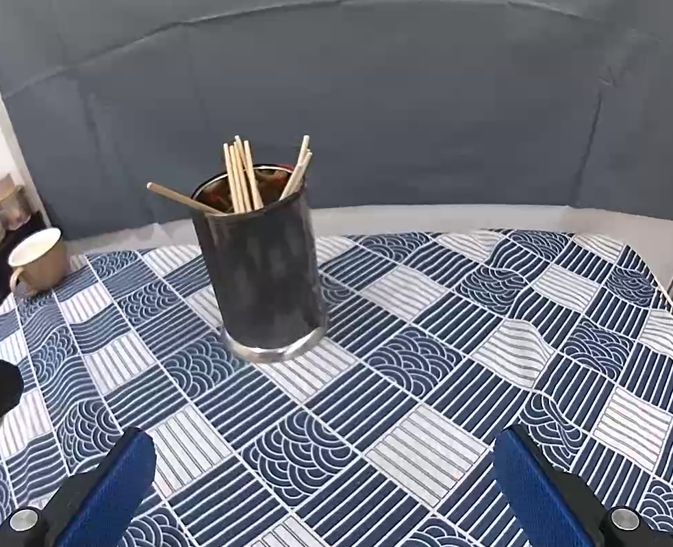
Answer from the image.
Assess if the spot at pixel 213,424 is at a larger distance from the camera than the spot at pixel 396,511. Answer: yes
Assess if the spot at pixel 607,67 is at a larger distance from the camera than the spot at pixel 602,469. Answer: yes
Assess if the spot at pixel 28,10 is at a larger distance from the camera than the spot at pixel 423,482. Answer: yes
